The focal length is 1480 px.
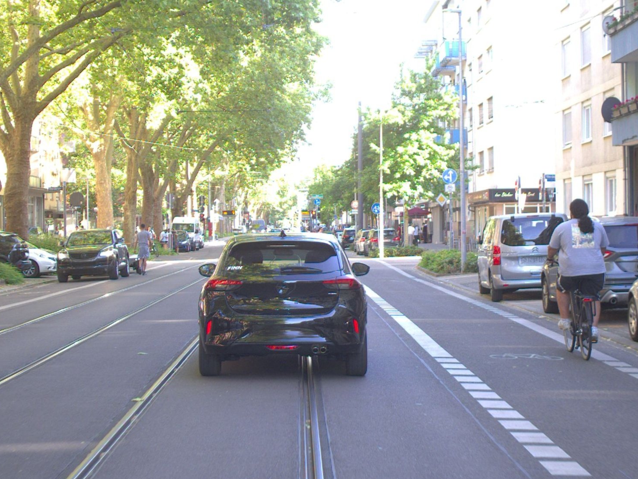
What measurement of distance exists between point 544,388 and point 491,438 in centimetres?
369

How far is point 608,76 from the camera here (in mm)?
53197

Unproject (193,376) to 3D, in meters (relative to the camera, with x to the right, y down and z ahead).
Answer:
(-1.27, 1.39, 15.07)

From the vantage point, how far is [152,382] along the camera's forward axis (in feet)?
47.7

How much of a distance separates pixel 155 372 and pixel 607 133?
40.1 metres

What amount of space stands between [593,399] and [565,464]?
3.98 metres

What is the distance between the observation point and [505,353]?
18445 millimetres

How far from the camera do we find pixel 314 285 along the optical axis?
1407 cm

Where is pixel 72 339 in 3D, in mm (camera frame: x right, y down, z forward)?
(-3360, 1359, 20179)

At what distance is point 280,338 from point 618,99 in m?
39.7

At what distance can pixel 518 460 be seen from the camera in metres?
9.98

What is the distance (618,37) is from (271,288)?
131 ft

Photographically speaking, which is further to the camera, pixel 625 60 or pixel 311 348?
pixel 625 60

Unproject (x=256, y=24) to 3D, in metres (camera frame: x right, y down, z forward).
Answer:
(-2.06, -7.02, 48.63)

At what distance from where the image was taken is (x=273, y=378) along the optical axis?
587 inches

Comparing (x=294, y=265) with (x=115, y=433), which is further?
(x=294, y=265)

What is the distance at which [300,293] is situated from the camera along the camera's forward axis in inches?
554

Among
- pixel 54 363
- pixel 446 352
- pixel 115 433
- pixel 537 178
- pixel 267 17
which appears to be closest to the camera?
pixel 115 433

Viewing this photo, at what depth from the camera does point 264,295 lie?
14.1 metres

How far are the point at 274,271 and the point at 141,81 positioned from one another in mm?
62494

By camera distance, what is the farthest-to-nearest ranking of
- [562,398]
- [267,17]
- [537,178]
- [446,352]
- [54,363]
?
[537,178]
[267,17]
[446,352]
[54,363]
[562,398]

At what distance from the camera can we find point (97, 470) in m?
9.44

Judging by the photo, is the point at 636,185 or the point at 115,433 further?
the point at 636,185
